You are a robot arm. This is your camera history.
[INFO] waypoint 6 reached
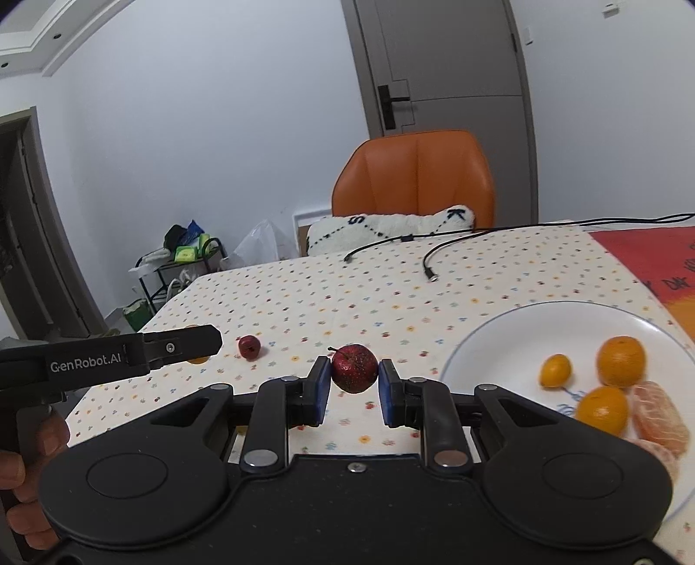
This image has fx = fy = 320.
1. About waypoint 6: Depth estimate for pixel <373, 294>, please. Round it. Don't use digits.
forty centimetres
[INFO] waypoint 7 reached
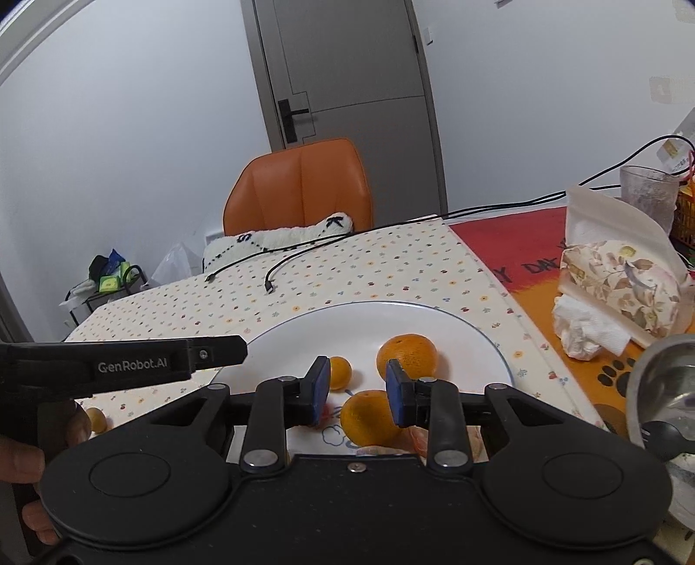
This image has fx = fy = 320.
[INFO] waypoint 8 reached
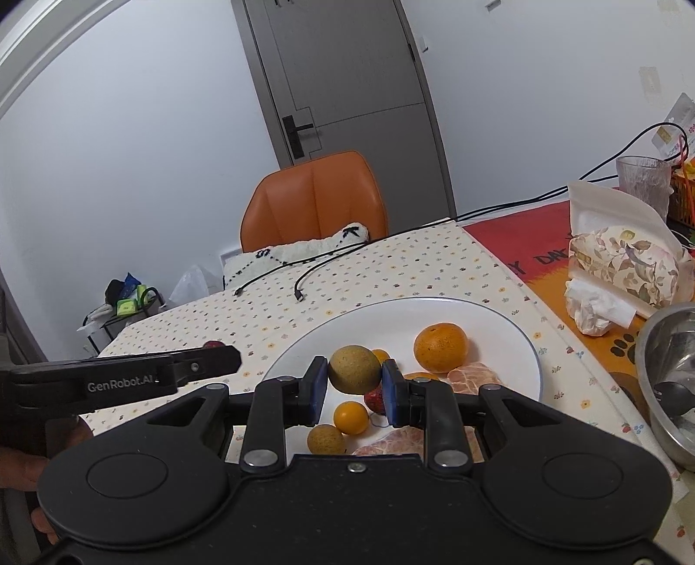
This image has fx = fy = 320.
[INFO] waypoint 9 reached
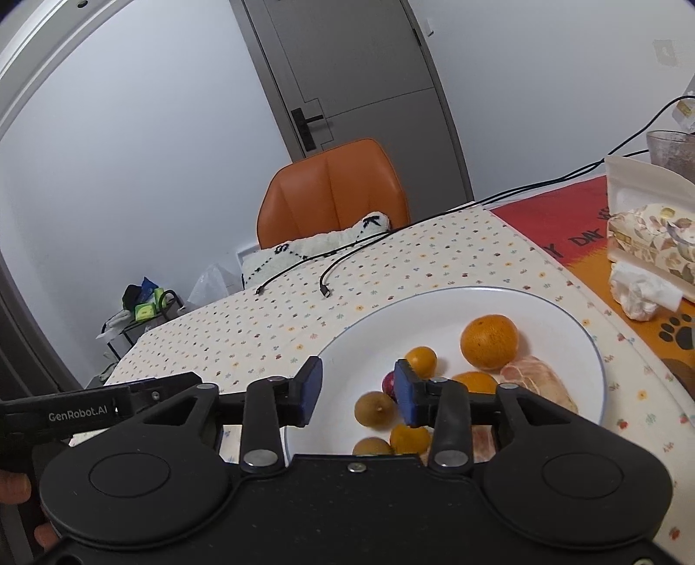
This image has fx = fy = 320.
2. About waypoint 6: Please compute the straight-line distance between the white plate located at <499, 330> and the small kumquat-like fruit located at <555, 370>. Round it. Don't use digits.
six centimetres
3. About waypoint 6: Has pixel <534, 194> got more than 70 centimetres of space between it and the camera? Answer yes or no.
yes
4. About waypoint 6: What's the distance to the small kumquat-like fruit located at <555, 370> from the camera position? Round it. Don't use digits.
twenty centimetres
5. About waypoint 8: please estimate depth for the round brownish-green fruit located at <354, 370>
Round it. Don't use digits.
thirteen centimetres
